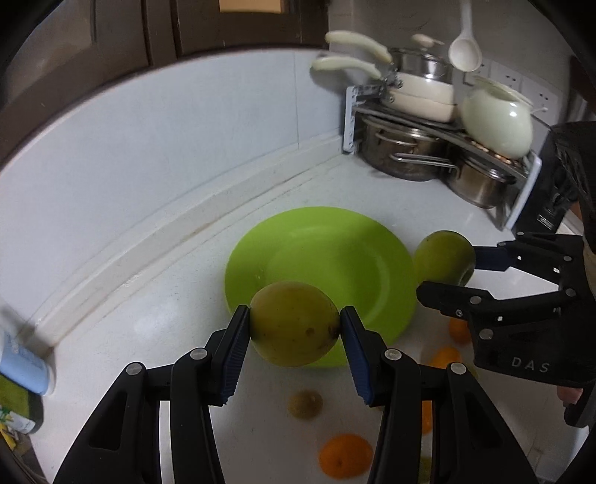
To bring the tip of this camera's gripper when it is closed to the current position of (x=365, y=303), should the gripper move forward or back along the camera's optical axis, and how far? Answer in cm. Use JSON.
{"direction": "forward", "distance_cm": 10.6}

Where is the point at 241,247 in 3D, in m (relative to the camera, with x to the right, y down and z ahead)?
(-0.067, -0.006, 0.282)

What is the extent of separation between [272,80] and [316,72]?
0.109 m

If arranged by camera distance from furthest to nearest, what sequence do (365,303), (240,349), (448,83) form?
(448,83), (365,303), (240,349)

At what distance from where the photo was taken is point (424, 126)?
12.69 inches

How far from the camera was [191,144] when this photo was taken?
268 millimetres

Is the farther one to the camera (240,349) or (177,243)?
(177,243)

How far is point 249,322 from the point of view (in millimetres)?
107

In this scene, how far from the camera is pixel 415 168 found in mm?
396

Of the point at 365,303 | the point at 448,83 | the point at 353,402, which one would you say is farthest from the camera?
the point at 448,83

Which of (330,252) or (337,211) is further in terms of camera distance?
(337,211)

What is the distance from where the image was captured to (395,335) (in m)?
0.196

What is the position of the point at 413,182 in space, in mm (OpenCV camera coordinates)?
(246, -145, 417)

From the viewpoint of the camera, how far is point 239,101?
28.1 centimetres

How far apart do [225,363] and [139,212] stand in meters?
0.285

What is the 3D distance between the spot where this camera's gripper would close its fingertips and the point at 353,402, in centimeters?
12.2

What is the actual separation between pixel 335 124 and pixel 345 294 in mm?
399

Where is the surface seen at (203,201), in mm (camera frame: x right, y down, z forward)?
(-138, -77, 320)

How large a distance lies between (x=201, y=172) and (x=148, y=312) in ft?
0.694

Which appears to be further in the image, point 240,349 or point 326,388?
point 326,388

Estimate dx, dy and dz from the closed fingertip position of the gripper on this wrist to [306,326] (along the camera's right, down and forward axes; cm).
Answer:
(0.5, -0.2, -3.3)

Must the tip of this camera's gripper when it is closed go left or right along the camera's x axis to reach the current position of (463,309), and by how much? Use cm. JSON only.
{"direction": "right", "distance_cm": 9.4}

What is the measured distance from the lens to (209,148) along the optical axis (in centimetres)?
29.3

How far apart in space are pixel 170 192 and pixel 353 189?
30.7 cm

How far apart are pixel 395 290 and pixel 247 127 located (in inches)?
12.38

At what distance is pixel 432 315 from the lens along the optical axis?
0.734ft

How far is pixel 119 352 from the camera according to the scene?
0.659ft
